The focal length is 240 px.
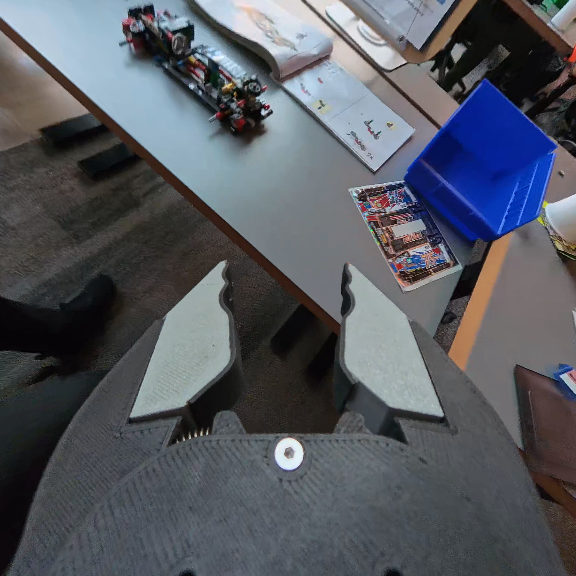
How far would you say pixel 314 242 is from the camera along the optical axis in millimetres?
366

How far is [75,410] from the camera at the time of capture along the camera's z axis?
0.305m

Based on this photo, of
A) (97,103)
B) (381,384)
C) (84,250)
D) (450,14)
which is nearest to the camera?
(381,384)

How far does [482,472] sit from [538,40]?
2.098 meters

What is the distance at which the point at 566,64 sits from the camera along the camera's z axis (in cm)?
138.1

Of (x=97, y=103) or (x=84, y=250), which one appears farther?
(x=84, y=250)

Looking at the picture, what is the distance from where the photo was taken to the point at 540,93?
2437 millimetres

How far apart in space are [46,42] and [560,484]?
84.4cm

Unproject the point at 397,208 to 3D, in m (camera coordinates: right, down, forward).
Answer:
(0.204, -0.148, 0.448)

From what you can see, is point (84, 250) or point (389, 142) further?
point (84, 250)

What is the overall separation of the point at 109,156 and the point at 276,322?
97.6 cm

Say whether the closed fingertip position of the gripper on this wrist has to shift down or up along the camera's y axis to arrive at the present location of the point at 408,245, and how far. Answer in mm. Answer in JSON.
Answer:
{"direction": "up", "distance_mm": 60}

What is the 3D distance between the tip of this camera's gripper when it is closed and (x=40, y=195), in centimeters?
124.1

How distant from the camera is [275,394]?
933 millimetres

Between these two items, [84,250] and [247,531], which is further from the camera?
[84,250]

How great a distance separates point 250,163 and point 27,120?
125.8 centimetres

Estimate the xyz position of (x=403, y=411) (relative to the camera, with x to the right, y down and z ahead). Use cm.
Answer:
(3.0, 3.2, 6.2)

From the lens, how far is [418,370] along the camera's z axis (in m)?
0.072

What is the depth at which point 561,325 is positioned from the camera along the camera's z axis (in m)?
0.369

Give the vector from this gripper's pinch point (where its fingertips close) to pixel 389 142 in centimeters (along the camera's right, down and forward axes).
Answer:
(21.0, -28.6, 34.7)

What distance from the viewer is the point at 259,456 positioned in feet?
0.162

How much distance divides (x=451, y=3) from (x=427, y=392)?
2.538 feet

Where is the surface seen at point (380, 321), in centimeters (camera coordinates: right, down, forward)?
(3.5, 1.3, 9.1)

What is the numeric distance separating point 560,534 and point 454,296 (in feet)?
5.199

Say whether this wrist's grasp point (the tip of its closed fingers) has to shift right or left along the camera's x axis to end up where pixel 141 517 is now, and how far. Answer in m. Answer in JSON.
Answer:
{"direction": "left", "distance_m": 0.025}

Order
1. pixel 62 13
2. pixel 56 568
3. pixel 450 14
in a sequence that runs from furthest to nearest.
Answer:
1. pixel 450 14
2. pixel 62 13
3. pixel 56 568

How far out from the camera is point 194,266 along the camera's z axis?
999 millimetres
